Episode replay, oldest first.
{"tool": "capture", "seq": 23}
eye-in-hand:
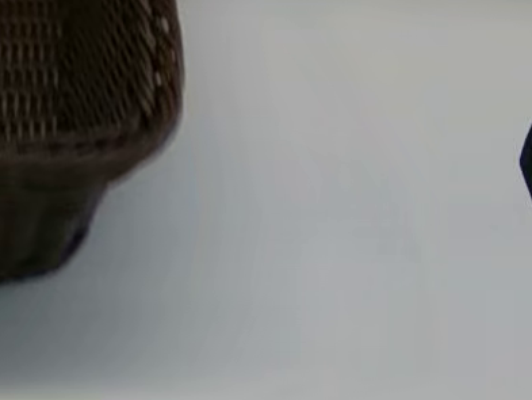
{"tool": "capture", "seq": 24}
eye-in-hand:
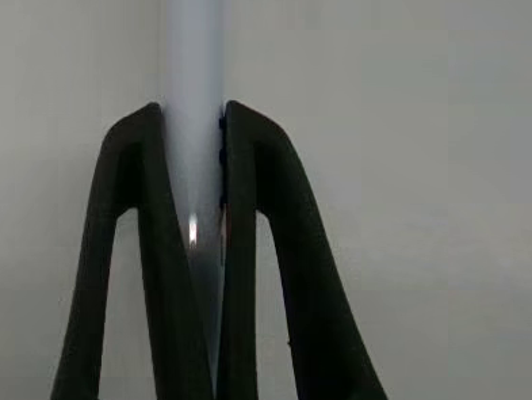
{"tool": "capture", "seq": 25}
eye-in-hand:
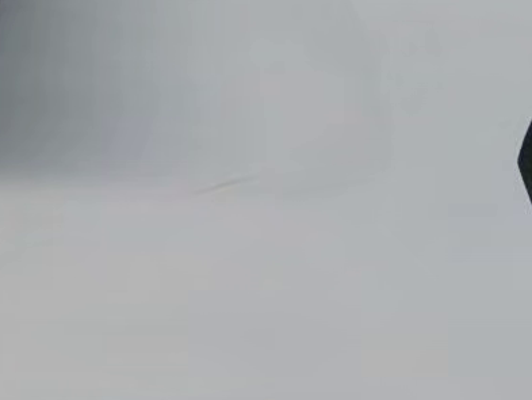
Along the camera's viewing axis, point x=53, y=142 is 29.9cm out.
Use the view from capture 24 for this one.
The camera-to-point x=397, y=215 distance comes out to 17.4cm.
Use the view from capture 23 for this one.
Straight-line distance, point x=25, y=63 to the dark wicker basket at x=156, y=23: 14.2cm.
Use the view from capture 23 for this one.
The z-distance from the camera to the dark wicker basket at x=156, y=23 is 34.6cm.
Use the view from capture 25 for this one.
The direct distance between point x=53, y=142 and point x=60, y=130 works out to 0.7cm.
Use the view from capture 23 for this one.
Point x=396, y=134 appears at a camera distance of 48.4cm.
